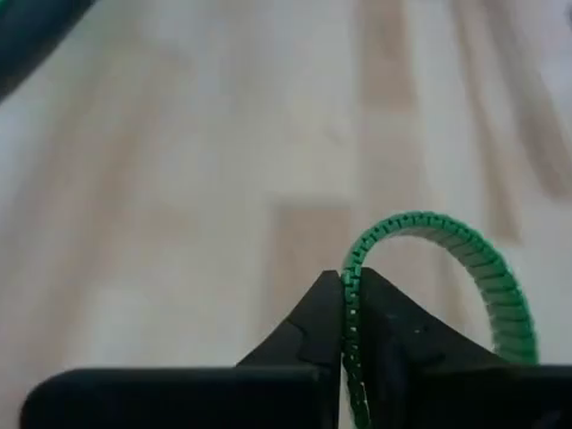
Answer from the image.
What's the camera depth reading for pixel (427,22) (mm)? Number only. 286
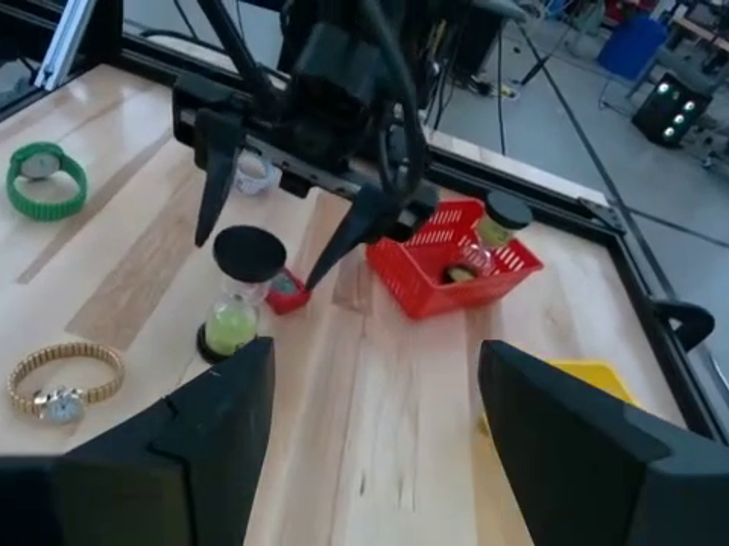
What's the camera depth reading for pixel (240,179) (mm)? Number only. 517
